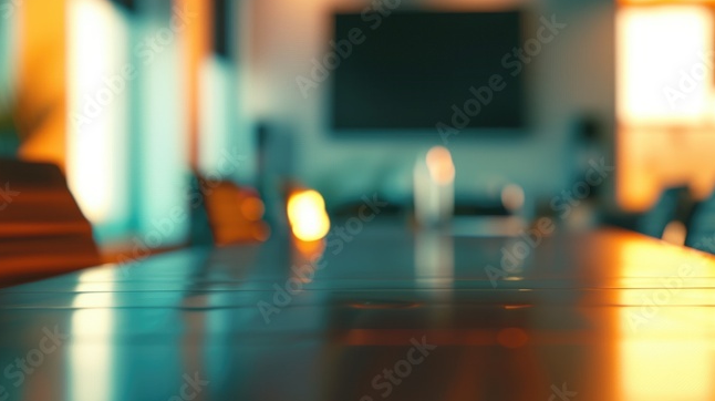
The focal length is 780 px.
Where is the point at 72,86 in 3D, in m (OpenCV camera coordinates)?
(-1.47, -0.59, 4.22)

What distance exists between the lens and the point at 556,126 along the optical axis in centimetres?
639

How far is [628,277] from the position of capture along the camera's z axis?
106 cm

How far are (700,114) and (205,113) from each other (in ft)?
14.4

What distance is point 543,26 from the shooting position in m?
6.38

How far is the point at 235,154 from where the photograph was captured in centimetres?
661

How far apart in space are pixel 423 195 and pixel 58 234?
4683mm

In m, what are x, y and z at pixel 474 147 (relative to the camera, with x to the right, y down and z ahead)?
(0.97, -0.43, 6.42)

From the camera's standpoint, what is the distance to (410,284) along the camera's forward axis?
99cm

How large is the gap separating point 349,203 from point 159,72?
1.75 metres

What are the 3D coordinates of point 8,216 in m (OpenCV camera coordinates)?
(-0.59, 0.03, 1.39)

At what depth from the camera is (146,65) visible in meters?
5.32

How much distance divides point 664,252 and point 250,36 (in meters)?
5.48

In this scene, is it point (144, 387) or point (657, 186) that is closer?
point (144, 387)

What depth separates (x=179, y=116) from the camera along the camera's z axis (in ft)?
17.9

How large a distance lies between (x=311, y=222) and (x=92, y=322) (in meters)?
3.55

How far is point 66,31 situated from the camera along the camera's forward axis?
4.00m

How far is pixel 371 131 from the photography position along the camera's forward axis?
21.4ft

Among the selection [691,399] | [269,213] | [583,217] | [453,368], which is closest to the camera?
[691,399]

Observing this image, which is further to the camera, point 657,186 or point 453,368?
point 657,186

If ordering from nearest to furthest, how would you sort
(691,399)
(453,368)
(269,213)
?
(691,399) < (453,368) < (269,213)

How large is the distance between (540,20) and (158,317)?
6128 mm
